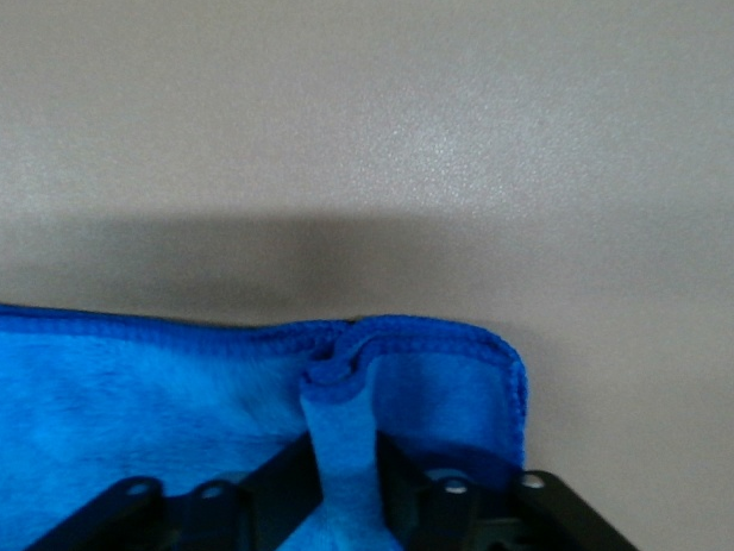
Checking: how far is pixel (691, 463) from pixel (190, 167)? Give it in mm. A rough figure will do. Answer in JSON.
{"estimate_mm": 182}

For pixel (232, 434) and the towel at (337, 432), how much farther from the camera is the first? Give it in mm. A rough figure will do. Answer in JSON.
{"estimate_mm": 23}

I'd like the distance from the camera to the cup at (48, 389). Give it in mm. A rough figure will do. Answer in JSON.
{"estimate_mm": null}

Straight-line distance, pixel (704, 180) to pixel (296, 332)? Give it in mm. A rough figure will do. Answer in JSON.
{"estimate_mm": 128}

